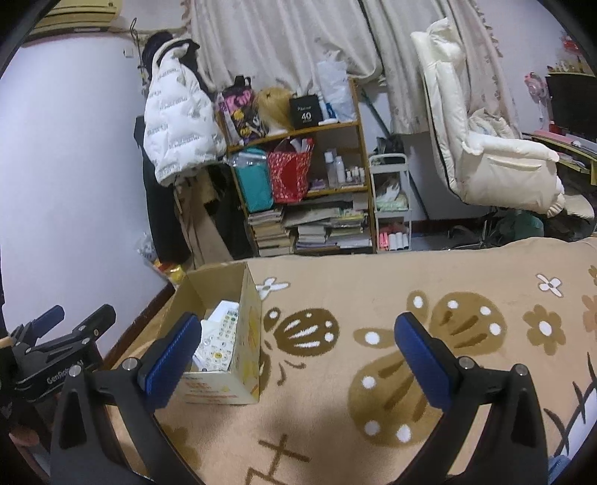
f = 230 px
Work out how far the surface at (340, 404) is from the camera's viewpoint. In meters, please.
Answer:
0.265
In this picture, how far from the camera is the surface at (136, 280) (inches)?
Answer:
42.9
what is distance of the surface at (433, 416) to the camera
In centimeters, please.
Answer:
20.2
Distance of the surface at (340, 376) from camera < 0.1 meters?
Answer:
Nope.
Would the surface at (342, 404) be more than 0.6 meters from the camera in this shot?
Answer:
Nope.
